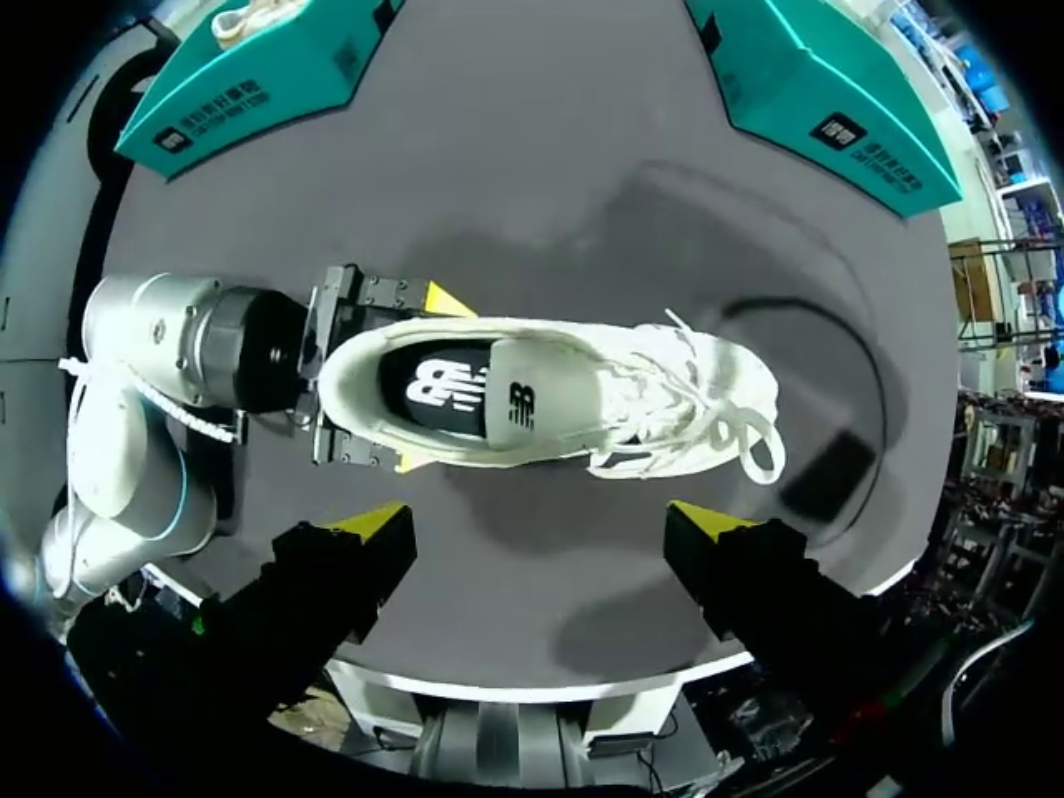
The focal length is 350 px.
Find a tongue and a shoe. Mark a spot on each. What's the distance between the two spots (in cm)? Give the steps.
Tongue: at (544, 391), depth ≈ 16.6 cm
Shoe: at (659, 399), depth ≈ 18.8 cm
Offset in the image plane ≈ 6.4 cm
Depth offset = 18.8 − 16.6 = 2.2 cm
Total distance = √(offset in the image plane² + depth offset²) = √(6.4² + 2.2²) = 6.8 cm
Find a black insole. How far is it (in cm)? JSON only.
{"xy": [429, 381], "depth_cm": 21.2}
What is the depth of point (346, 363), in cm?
13.9
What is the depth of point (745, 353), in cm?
20.5
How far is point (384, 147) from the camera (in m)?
0.24
